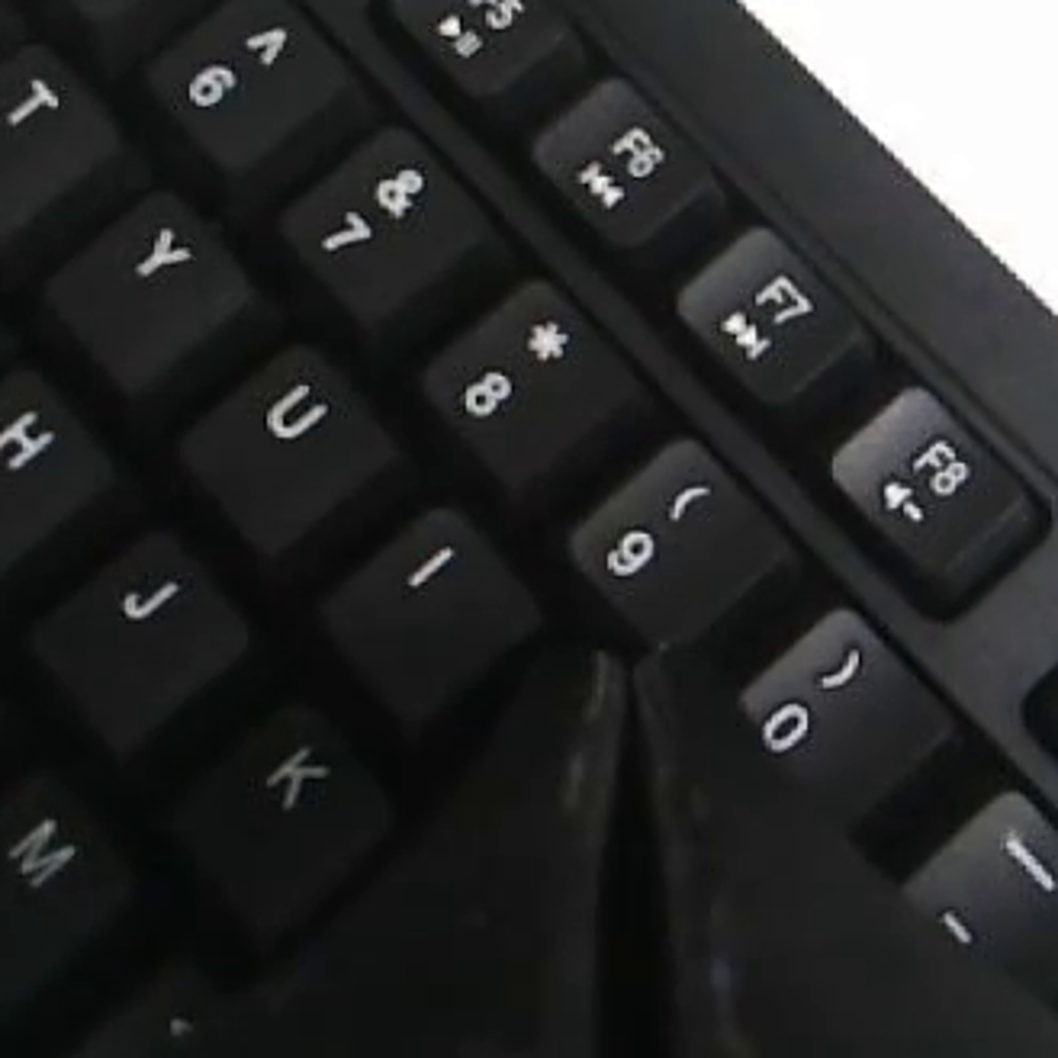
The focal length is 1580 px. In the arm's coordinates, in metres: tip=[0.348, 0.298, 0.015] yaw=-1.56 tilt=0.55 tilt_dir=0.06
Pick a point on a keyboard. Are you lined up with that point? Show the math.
Keyboard: pixel (217, 268)
Spot straight below the gripper: (625, 839)
Error right in the image ~ -0.036 m
Error up in the image ~ 0.048 m
Image right, in the arm's axes = (cos(yaw), sin(yaw)) = (cos(-1.56), sin(-1.56)) = (0.011, -1.000)
Image up, in the arm's axes = (-sin(yaw), cos(yaw)) = (1.000, 0.011)
Move = error right * image right + error up * image up = -0.036 * (0.011, -1.000) + 0.048 * (1.000, 0.011) = (0.048, 0.037) m
New position = tip + move = (0.348, 0.298) + (0.048, 0.037) = (0.396, 0.335) m
Distance to move = sqrt(0.048**2 + 0.037**2) = 0.061 m
Lined up (within 0.02 m)? 0.061 >= 0.02, so no
